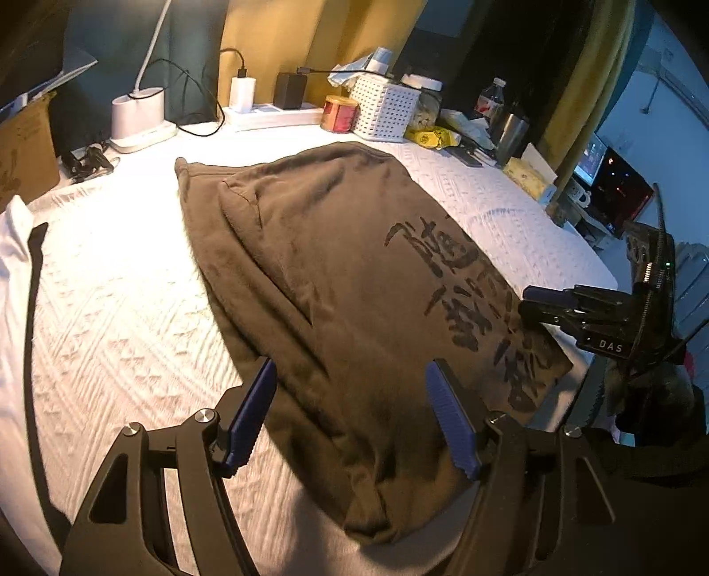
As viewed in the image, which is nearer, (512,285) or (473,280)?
(473,280)

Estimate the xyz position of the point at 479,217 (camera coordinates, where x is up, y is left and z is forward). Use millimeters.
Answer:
(110, -183, 352)

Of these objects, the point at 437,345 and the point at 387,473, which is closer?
the point at 387,473

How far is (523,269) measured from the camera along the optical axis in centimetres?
30.5

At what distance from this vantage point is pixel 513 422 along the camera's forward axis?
0.068 m

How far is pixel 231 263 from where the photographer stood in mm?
175

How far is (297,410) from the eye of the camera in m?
0.133

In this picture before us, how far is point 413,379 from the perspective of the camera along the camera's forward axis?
0.143m

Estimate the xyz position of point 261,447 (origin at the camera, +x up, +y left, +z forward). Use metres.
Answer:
(-0.080, 0.047, 0.120)

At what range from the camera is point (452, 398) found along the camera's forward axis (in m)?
0.084

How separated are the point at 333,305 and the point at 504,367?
0.440ft

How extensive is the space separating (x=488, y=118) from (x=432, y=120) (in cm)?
24.8

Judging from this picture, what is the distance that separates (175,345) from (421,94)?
1.727ft

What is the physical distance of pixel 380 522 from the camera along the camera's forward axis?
3.72 inches

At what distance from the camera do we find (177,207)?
20.5 centimetres

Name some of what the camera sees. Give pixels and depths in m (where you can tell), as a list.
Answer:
- steel cup (509, 133): 0.521 m
- white textured cover (111, 310)
- white perforated basket (385, 110): 0.387 m
- red tin (339, 113): 0.388 m
- olive-brown T-shirt (333, 265): 0.184 m
- power strip (274, 116): 0.359 m

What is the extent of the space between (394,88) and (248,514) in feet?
1.741

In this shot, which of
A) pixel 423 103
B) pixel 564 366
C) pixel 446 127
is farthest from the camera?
pixel 446 127
